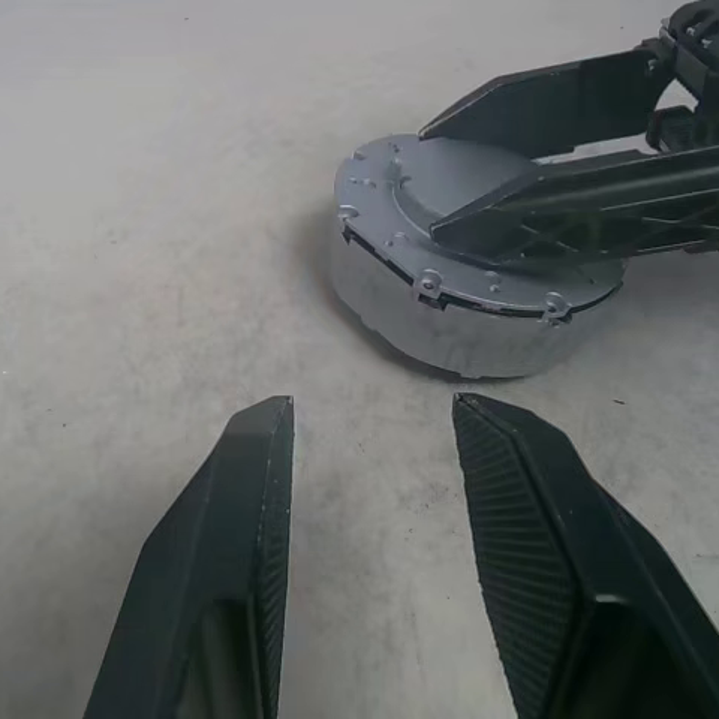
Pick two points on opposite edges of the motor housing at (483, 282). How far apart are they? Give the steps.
Physical span ≈ 8.5 cm
Edges: (362, 147), (554, 361)
Apparent span = √((554 - 362)² + (361 - 147)²) = 288 px
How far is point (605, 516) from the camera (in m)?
0.067
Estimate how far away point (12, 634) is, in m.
0.112
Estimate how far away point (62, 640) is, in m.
0.113
